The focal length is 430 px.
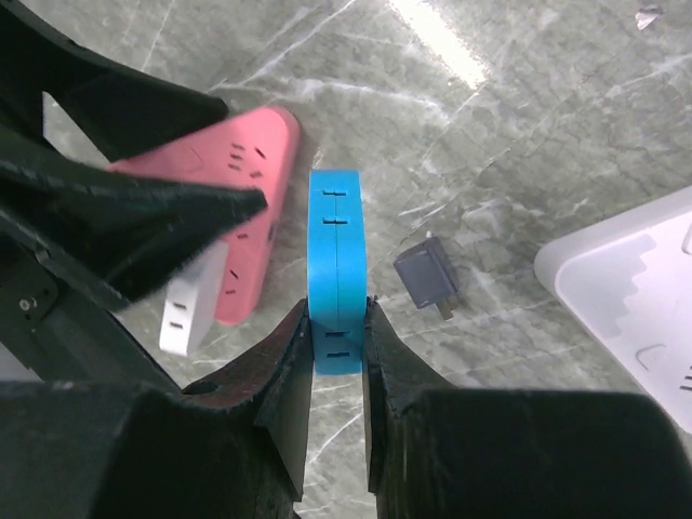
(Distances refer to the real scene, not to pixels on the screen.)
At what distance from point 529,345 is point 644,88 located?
162mm

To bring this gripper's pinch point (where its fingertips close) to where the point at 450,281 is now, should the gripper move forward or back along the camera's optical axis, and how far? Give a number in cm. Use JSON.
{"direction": "forward", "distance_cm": 10.4}

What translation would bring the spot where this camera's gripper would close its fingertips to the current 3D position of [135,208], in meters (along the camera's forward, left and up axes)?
(0.028, 0.086, 0.039)

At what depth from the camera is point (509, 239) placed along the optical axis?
26.3cm

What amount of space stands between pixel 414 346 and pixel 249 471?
0.241 m

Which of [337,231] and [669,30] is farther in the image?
[669,30]

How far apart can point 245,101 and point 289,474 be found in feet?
0.823

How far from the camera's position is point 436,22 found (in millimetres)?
243

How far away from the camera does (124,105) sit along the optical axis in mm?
235

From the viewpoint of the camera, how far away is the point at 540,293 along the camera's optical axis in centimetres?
26.6

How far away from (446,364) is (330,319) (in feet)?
0.642

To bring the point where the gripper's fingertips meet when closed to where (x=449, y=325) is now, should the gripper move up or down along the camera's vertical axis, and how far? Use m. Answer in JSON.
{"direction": "down", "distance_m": 0.028}

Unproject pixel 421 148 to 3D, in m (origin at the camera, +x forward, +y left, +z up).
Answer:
(0.264, -0.042, 0.067)

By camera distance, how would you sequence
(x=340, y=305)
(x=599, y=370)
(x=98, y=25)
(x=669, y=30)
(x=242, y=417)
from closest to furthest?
(x=242, y=417) → (x=340, y=305) → (x=669, y=30) → (x=599, y=370) → (x=98, y=25)

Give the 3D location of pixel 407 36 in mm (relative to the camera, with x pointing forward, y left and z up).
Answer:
(249, -31, 130)

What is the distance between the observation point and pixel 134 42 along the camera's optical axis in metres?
0.298

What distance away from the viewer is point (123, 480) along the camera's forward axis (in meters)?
0.038

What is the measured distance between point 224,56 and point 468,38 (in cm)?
15.8

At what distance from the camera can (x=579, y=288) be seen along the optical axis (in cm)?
21.2

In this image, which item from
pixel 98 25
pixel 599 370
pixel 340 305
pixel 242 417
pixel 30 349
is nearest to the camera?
pixel 242 417

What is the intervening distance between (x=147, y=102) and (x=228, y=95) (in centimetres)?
6.3

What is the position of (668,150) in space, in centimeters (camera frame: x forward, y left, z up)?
(22.8, -17.1, 5.8)

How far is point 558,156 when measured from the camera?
24.4 cm

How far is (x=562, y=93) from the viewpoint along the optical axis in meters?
0.235

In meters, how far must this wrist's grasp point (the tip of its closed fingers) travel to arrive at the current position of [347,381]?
0.188

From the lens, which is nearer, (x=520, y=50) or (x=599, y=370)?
(x=520, y=50)

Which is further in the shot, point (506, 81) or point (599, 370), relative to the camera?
point (599, 370)
